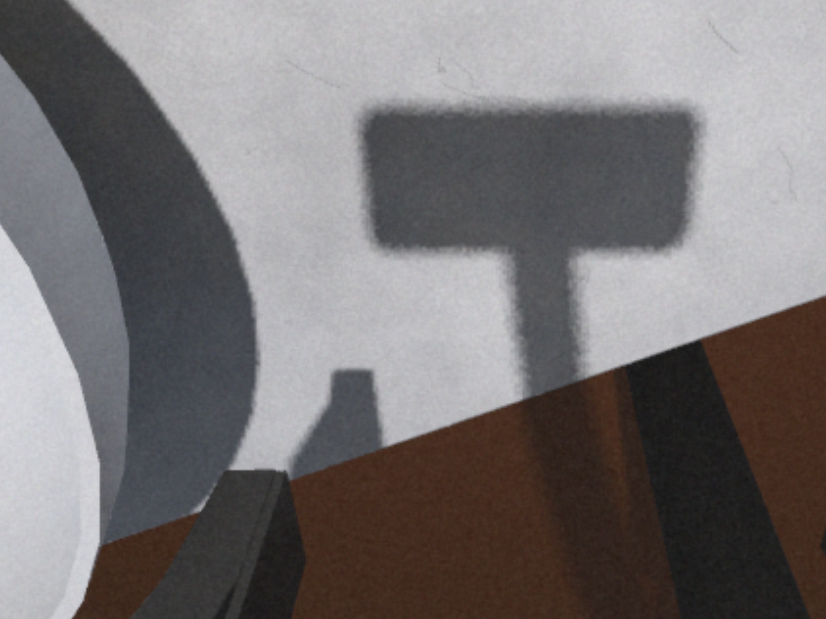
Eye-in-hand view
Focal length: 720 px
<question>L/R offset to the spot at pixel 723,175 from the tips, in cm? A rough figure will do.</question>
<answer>right 4</answer>
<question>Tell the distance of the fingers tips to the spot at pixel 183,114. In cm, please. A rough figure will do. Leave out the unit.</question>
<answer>11</answer>
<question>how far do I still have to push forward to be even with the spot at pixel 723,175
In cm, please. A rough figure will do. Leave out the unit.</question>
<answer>6</answer>
